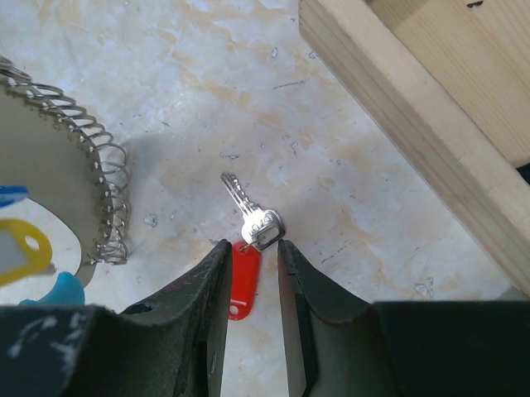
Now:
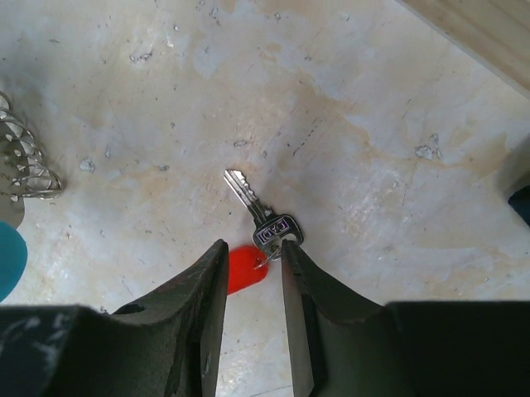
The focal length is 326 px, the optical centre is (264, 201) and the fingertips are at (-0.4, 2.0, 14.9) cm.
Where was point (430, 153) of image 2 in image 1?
[425, 291]
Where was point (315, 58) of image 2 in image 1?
[357, 198]
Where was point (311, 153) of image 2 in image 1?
[336, 265]
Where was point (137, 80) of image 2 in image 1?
[219, 171]
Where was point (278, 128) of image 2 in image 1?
[316, 239]
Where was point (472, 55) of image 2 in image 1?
[466, 230]
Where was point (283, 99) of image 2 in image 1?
[326, 219]
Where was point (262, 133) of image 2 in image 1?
[303, 239]
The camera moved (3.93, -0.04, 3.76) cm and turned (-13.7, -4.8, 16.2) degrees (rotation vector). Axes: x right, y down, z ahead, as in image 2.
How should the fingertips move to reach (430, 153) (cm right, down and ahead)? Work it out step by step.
Same point in image 1: (425, 291)
Lens distortion: small
Without the rotation = (425, 291) rotated by (13.7, 4.8, -16.2) degrees = (465, 161)
Parallax in x = 465 - 430 = 35 px
Pixels from centre = 465 - 264 = 201 px
Depth = (focal length × move right - pixels from centre × move ahead) / parallax = (326 × 3.93 - 201 × 3.76) / 35 = (1281.18 - 755.76) / 35 = 525.42 / 35 = 15.0 cm
Right of the camera = (x - centre x) × depth / focal length = (430 - 264) × 15.0 / 326 = 7.6 cm
Down from the camera = (y - centre y) × depth / focal length = (153 - 201) × 15.0 / 326 = -2.2 cm
From the fingertips = (right, down, depth) - fingertips = (7.6, -2.2, 15.0) - (-0.4, 2.0, 14.9) = (8.0, -4.2, 0.1) cm
Between the fingers? no
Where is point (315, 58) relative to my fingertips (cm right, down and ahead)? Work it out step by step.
Same point in image 1: (357, 198)
Lens distortion: small
Without the rotation = (357, 198) rotated by (13.7, 4.8, -16.2) degrees = (375, 86)
Parallax in x = 375 - 315 = 60 px
Pixels from centre = 375 - 264 = 111 px
Depth = (focal length × move right - pixels from centre × move ahead) / parallax = (326 × 3.93 - 111 × 3.76) / 60 = (1281.18 - 417.36) / 60 = 863.82 / 60 = 14.4 cm
Right of the camera = (x - centre x) × depth / focal length = (315 - 264) × 14.4 / 326 = 2.3 cm
Down from the camera = (y - centre y) × depth / focal length = (58 - 201) × 14.4 / 326 = -6.3 cm
From the fingertips = (right, down, depth) - fingertips = (2.3, -6.3, 14.4) - (-0.4, 2.0, 14.9) = (2.7, -8.3, -0.5) cm
Between the fingers? no
